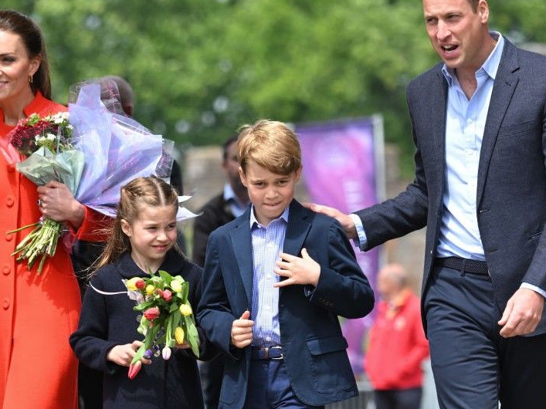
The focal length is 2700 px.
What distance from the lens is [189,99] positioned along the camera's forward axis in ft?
239

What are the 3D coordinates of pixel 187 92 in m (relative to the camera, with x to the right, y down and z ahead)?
(-2.28, -2.97, 71.94)

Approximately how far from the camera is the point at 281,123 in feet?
38.2

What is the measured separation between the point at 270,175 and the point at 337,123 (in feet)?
86.6

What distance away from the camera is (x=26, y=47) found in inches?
483

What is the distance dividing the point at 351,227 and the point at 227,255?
0.68 metres

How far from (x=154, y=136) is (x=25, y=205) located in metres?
0.71

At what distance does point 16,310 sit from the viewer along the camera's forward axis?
465 inches

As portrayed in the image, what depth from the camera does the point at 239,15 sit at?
7325 cm

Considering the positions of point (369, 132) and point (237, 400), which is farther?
point (369, 132)

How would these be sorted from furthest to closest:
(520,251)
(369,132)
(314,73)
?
(314,73) → (369,132) → (520,251)

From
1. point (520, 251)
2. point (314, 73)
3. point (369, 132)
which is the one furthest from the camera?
point (314, 73)

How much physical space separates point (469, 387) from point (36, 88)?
117 inches

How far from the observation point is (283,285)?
11.0 metres

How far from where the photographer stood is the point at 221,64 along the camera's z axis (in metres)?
74.4

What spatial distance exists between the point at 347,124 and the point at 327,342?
2642 cm

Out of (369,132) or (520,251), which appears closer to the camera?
(520,251)

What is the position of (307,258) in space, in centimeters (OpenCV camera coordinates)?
(14, 22, 1105)

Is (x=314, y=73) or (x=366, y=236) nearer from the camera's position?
(x=366, y=236)

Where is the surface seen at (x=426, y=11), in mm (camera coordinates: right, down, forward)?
(629, -789, 11065)

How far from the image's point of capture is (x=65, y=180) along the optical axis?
39.1ft

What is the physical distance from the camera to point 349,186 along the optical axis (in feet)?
125

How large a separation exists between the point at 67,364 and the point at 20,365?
0.25 metres
